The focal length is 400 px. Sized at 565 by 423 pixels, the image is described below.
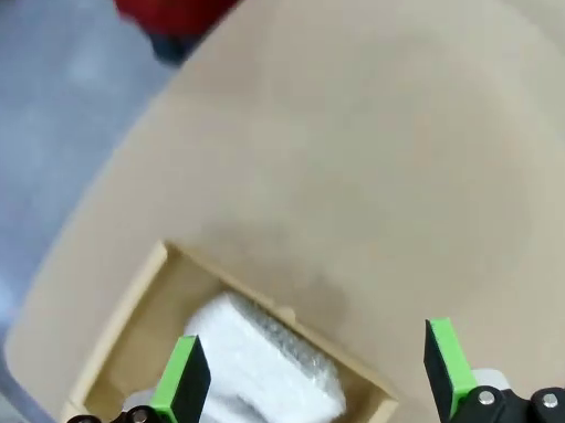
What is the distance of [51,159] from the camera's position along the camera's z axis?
4.628 ft

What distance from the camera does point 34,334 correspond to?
1.340 feet

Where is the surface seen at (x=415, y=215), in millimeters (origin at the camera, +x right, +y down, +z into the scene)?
(139, 4, 408)

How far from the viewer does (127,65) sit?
1.416 m

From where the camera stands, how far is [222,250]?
1.348ft

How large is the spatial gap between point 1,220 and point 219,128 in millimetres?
1490

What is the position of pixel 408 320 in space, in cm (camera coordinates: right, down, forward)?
(13.1, 11.4, 39.5)

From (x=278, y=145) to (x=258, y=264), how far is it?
0.126 metres

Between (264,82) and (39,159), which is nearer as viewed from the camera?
(264,82)

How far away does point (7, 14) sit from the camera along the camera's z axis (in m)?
1.473

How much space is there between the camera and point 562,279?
1.289ft

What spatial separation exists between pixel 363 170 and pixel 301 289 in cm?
14.0

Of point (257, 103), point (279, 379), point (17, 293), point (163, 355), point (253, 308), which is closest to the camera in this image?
point (279, 379)

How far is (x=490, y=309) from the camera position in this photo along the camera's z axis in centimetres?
39.3

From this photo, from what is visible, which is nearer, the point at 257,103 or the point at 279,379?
the point at 279,379

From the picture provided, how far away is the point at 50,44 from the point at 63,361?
61.56 inches

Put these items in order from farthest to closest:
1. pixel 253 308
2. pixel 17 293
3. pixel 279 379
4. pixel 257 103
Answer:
pixel 17 293, pixel 257 103, pixel 253 308, pixel 279 379

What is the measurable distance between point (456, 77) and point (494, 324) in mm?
288

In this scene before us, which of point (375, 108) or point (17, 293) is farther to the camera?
point (17, 293)

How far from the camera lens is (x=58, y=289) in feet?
1.356

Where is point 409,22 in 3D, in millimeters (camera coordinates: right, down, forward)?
(150, -231, 434)

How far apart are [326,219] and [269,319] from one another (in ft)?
0.412

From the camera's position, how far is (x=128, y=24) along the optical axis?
142.6 centimetres
